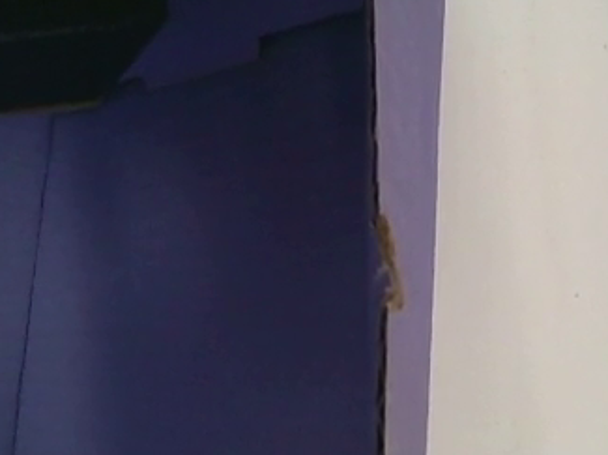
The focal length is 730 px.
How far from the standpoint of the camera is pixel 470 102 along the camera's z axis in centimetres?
28.7

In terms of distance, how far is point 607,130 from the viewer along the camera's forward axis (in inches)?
14.74

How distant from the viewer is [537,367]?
0.322 m

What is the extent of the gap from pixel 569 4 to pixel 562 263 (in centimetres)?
12.5

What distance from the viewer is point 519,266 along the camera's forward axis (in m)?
0.312

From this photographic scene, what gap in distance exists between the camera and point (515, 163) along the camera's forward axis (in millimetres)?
311

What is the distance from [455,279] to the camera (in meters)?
0.279

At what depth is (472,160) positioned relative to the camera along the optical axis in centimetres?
28.8

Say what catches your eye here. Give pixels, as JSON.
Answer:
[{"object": "paper box", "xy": [169, 343]}]

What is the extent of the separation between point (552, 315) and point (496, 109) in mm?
103

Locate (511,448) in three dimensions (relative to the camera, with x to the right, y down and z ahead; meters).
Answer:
(0.090, 0.096, 0.306)

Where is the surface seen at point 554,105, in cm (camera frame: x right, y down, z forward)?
(11.8, -5.7, 33.5)

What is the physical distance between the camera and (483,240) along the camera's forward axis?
29.3 cm

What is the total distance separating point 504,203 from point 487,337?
58 millimetres
